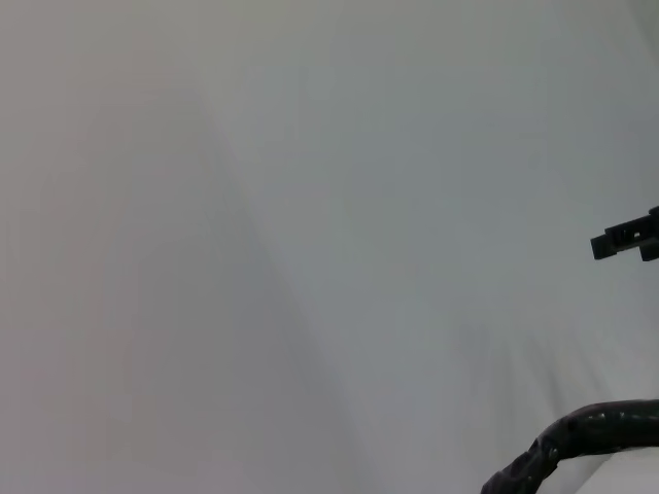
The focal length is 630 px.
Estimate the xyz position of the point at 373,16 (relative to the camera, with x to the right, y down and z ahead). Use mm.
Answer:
(48, -221, 598)

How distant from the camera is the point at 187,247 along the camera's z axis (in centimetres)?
41.0

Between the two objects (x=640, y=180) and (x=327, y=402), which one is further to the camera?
(x=640, y=180)

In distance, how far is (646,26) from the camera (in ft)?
3.017

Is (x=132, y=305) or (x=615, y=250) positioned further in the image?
(x=615, y=250)

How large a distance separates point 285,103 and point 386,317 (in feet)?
0.620

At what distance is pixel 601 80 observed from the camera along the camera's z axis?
79.5 centimetres

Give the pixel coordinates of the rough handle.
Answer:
(587, 436)

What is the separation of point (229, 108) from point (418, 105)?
20.5 centimetres

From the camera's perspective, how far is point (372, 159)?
53.9 cm

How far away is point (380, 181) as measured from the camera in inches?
21.10

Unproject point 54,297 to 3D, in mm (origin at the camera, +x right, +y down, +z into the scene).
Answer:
(-149, 27, 351)

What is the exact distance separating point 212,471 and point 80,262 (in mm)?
145

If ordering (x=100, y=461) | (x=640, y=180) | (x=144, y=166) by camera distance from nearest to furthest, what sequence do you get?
1. (x=100, y=461)
2. (x=144, y=166)
3. (x=640, y=180)

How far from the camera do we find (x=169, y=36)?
0.461 m

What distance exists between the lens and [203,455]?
374 mm

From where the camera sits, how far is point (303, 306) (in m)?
0.451

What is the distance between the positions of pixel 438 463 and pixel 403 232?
0.186 metres
